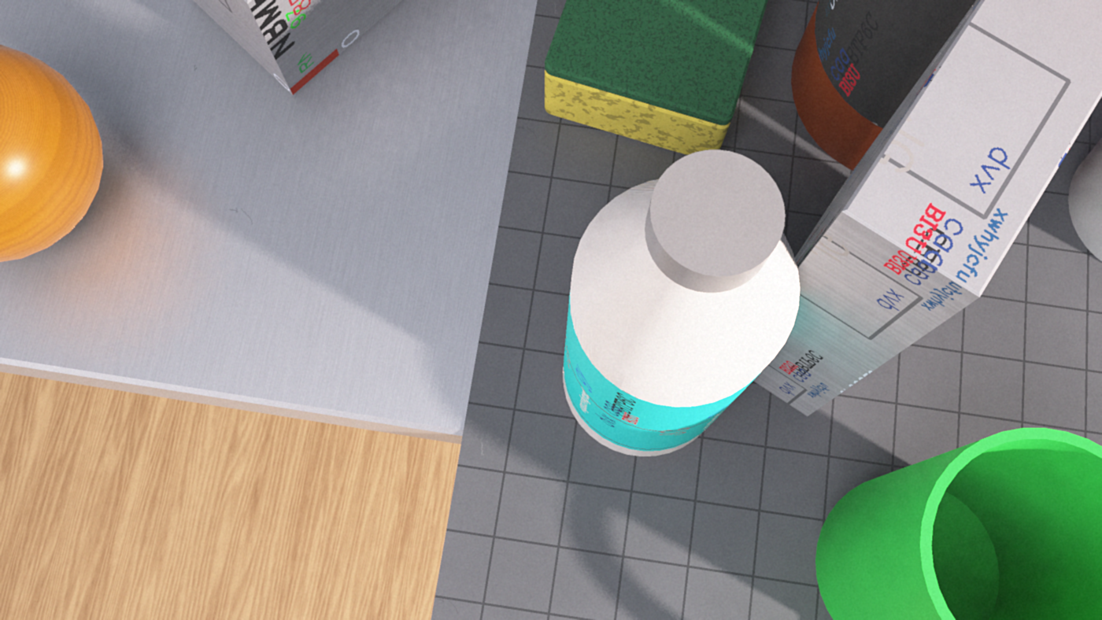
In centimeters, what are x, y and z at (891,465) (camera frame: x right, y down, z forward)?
(12.8, 5.9, 39.9)

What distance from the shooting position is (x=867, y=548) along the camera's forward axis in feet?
1.077

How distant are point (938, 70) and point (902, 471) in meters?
0.139

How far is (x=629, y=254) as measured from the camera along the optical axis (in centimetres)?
26.1

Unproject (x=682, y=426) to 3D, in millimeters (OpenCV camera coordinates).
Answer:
(41, 36, 331)

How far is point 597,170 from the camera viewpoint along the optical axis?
1.409 ft

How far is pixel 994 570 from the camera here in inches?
15.15

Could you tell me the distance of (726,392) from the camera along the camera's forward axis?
11.27 inches

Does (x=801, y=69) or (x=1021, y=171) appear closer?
(x=1021, y=171)

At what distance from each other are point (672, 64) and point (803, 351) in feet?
0.405

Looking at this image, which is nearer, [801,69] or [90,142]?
[90,142]

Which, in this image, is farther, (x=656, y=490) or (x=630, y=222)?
(x=656, y=490)

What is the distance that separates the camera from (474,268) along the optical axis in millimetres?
419

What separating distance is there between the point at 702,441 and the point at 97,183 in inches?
9.78

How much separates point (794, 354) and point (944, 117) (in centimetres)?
11.6

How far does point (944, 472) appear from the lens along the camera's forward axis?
0.287 meters

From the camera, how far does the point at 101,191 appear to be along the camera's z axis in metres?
0.426
